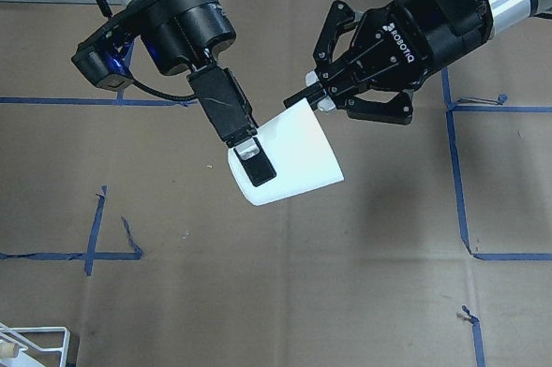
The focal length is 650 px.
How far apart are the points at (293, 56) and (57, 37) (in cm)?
36.3
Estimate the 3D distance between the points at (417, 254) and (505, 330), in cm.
14.5
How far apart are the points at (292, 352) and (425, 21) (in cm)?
44.6
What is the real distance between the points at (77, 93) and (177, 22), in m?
0.491
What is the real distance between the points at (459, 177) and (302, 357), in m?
0.333
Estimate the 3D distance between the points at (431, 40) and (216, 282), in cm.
44.5
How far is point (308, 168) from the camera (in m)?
0.557
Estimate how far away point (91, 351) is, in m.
0.776
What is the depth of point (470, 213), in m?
0.899
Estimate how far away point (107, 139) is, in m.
0.932
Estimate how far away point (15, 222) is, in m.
0.862
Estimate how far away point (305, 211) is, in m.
0.883
